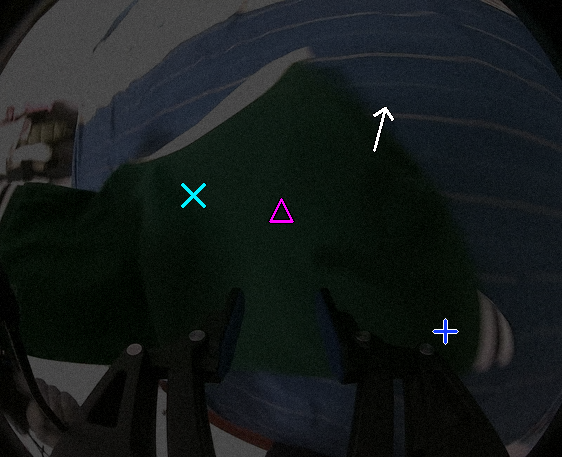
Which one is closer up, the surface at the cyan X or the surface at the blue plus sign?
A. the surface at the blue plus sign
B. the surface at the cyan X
A.

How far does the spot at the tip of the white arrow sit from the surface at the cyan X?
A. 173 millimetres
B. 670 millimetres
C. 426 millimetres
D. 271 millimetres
A.

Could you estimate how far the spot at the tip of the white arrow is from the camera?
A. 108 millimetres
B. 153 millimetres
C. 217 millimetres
A.

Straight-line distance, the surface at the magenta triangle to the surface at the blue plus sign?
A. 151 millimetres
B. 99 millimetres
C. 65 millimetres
A.

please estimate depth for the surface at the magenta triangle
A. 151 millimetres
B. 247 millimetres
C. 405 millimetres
A.

